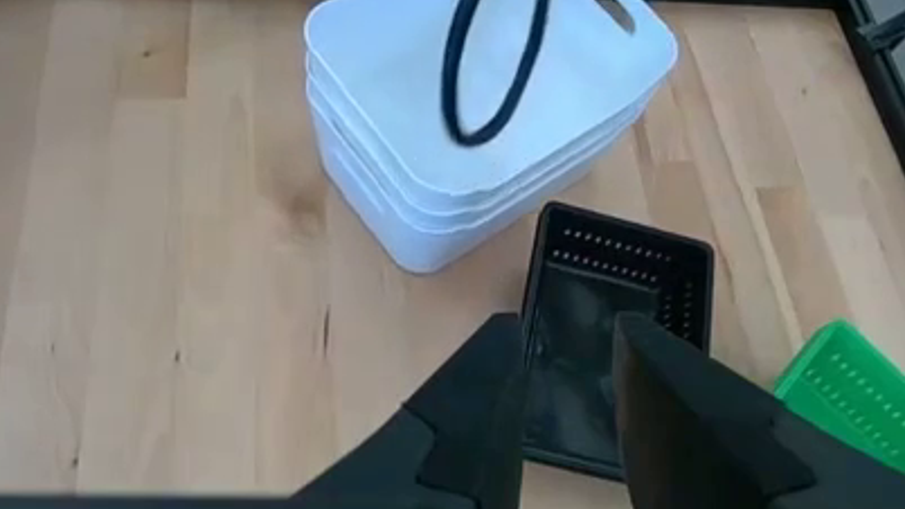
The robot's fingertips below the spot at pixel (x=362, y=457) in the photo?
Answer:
no
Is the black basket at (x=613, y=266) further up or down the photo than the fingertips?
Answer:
up
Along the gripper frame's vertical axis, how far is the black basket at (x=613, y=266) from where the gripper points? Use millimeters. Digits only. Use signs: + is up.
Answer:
-135
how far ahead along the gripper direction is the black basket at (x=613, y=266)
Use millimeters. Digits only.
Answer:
355
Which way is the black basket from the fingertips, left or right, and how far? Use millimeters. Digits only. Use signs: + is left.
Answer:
-77
